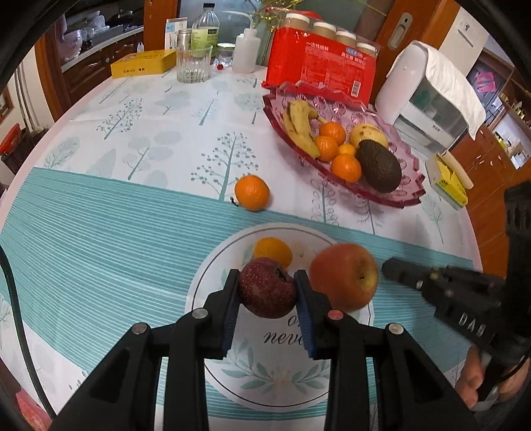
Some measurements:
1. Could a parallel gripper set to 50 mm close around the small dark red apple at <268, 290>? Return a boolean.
true
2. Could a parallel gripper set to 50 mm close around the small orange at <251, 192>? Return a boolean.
true
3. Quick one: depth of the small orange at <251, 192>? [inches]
about 8.0 in
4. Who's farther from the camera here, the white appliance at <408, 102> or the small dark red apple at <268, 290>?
the white appliance
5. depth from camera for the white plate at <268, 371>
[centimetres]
about 15.5 cm
